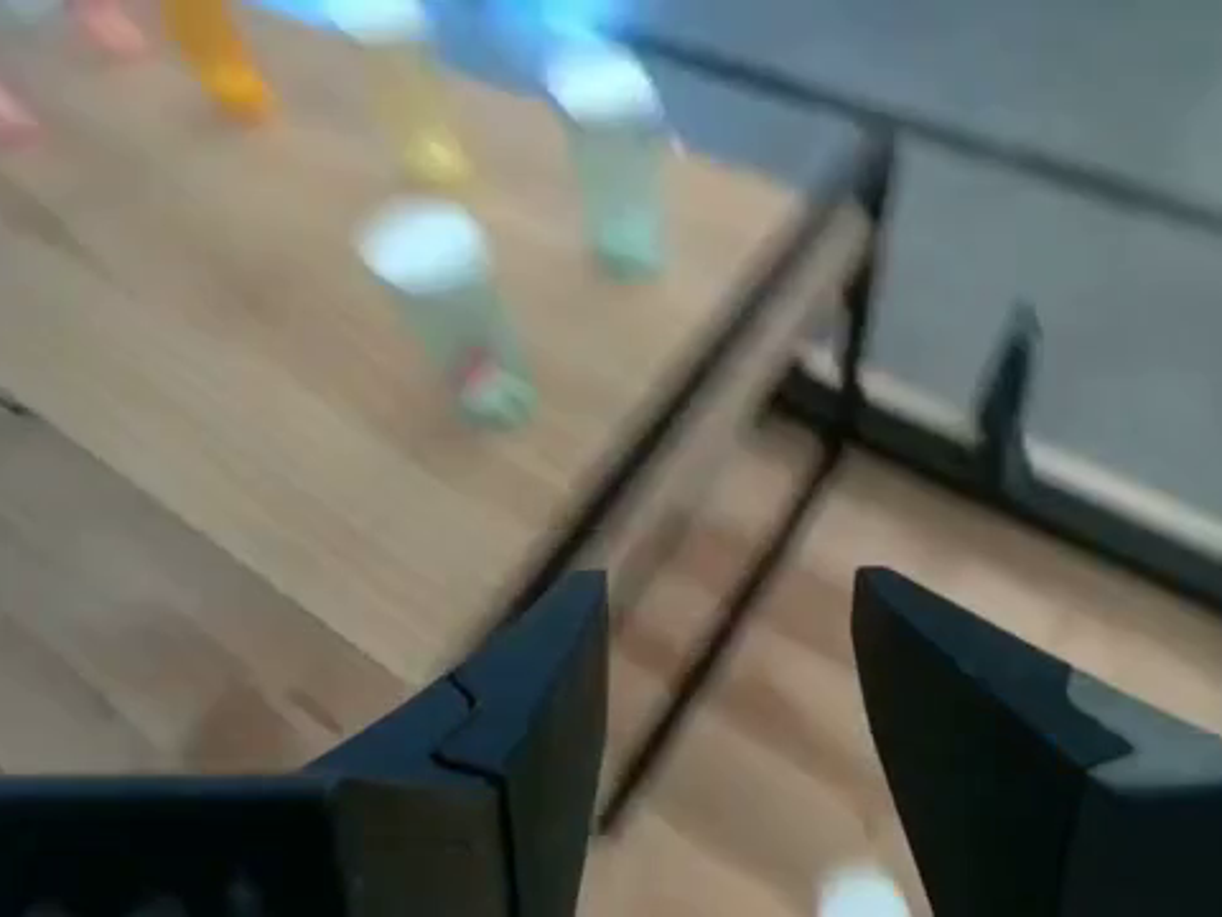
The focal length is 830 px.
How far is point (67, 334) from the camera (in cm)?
27.4
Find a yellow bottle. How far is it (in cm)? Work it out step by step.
Pixel: (413, 118)
Endpoints: (378, 101), (439, 74)
Span in the image = √((439 − 378)² + (101 − 74)²) = 67 px
Real span ≈ 2.2 cm
Distance from the camera = focal length × real span / span in the image = 830 × 2.2 / 67 = 27.3 cm
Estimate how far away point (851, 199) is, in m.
0.272
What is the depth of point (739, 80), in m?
1.821
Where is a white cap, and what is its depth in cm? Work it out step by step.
Pixel: (421, 243)
Endpoints: (379, 276), (468, 217)
Span in the image = √((468 − 379)² + (276 − 217)²) = 107 px
Real span ≈ 2.6 cm
Distance from the camera = focal length × real span / span in the image = 830 × 2.6 / 107 = 20.2 cm
